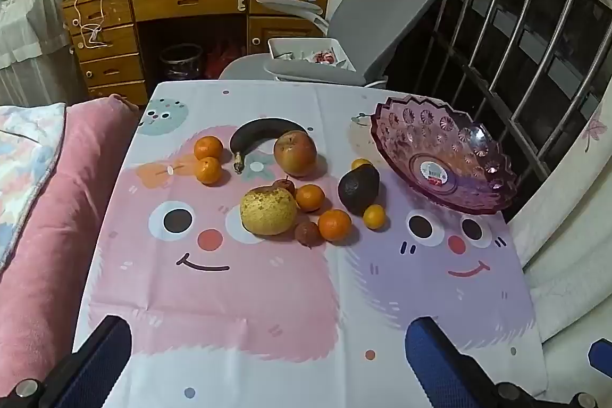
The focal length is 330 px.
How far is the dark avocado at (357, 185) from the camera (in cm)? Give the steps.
Real size: about 5.5 cm
Edge pixels: (346, 174), (374, 202)
Size in pixels = sqrt((374 - 346)^2 + (202 - 174)^2) = 40 px
Depth = focal length * real size / size in pixels = 330 * 5.5 / 40 = 45.4 cm
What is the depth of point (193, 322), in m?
0.371
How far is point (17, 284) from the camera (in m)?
0.509
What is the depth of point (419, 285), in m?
0.401
